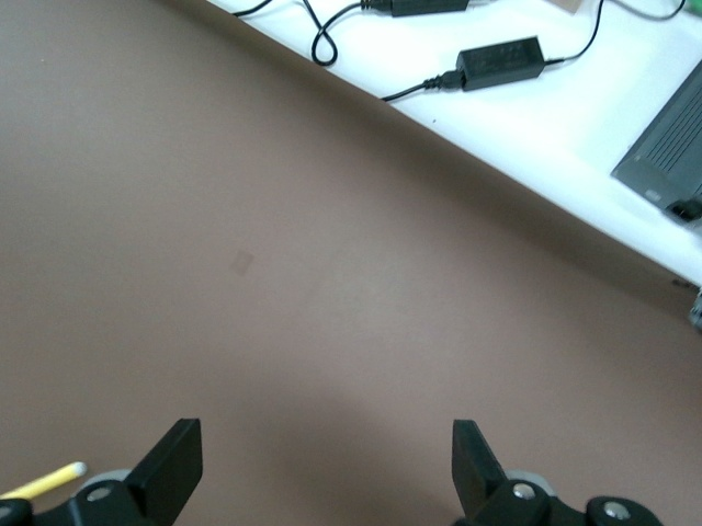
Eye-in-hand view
depth reading for point (x=496, y=55):
53.9 centimeters
can see the power adapter:
YES
depth of point (x=550, y=100):
55.3 centimeters
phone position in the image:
not found
